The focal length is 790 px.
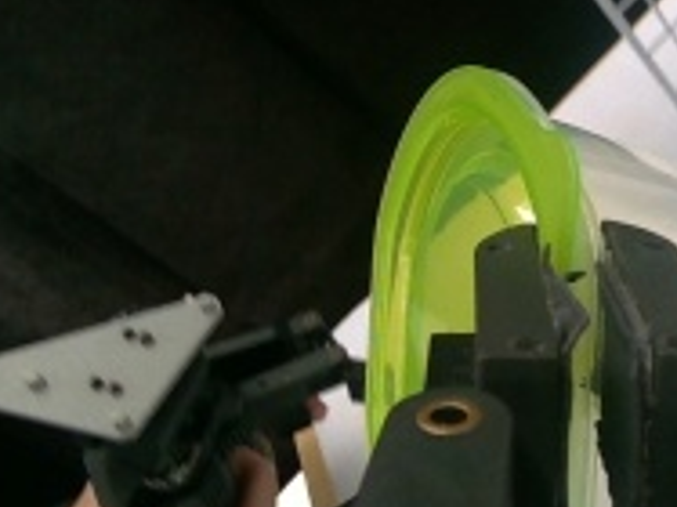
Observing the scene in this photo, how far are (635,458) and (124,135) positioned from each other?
47.37 inches

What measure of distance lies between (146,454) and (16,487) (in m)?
1.186

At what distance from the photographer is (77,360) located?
31.0 centimetres

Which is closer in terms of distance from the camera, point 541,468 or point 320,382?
point 541,468

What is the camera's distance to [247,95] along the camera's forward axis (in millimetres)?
1228

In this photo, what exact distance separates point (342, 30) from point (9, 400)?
3.266 feet

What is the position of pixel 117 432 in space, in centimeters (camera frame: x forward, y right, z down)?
(29.7, -7.5, 6.3)

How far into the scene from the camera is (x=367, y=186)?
1.310 m

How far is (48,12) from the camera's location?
1.139 meters

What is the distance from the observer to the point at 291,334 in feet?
1.229

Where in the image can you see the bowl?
[461, 200]

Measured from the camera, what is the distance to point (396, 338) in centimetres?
23.5

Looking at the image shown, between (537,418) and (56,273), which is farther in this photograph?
(56,273)

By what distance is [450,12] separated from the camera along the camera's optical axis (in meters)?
1.213

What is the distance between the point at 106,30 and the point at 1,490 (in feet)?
2.449

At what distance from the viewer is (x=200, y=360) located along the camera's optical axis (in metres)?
0.355

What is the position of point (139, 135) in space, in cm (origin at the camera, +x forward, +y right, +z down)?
(122.1, -27.9, -17.1)
